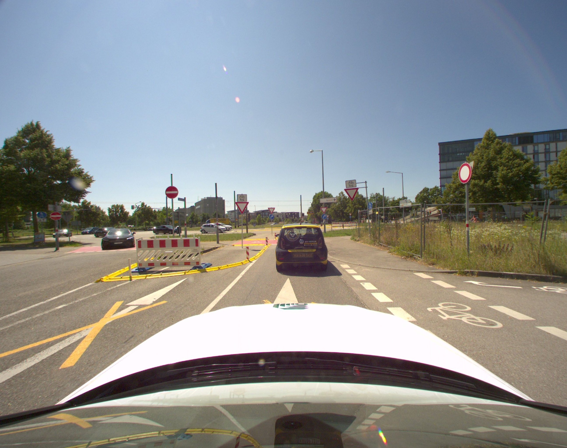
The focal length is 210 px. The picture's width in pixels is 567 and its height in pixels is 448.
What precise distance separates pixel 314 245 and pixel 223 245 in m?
9.59

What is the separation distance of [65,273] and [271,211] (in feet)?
61.3

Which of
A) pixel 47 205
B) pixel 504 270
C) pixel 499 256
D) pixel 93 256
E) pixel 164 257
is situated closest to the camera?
pixel 504 270

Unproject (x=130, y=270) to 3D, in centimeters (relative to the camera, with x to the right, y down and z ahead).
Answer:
(-530, 161, 718)

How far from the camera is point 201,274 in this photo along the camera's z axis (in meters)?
6.35

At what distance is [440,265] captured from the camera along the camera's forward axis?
643 cm

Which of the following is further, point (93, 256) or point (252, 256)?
point (93, 256)

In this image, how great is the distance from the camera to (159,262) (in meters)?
7.41

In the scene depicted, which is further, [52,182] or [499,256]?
[52,182]

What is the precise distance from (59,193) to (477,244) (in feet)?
105

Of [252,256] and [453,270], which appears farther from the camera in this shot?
[252,256]

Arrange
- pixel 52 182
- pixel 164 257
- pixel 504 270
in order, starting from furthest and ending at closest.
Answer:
pixel 52 182, pixel 164 257, pixel 504 270

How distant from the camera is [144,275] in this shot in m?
6.52

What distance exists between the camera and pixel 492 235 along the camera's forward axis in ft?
31.8

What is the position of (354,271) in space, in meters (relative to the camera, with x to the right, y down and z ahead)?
(2.04, 1.46, 6.46)

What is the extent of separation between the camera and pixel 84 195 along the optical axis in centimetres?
2296

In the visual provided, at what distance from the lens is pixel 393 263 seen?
282 inches

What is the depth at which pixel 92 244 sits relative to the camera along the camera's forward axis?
21.0 m

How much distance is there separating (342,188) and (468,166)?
30455 millimetres

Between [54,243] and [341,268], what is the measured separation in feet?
100.0

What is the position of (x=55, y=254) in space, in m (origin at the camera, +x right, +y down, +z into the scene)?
(-14.77, 1.99, 13.51)

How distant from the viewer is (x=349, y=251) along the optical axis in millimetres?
9736

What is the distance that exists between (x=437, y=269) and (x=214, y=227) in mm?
31316
